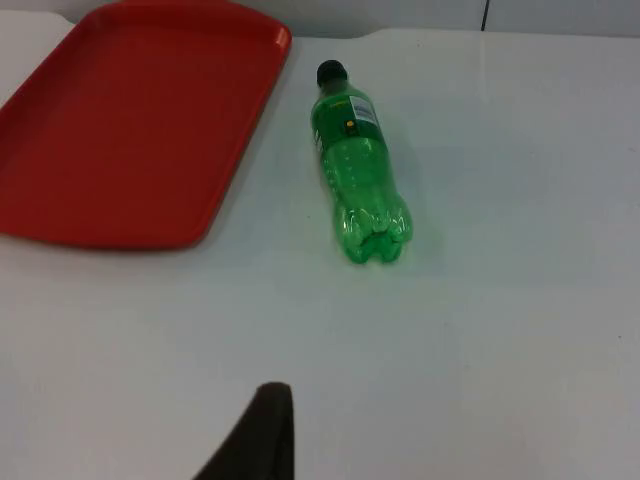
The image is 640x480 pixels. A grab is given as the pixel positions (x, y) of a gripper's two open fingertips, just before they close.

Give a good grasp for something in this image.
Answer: [[305, 152], [391, 140]]

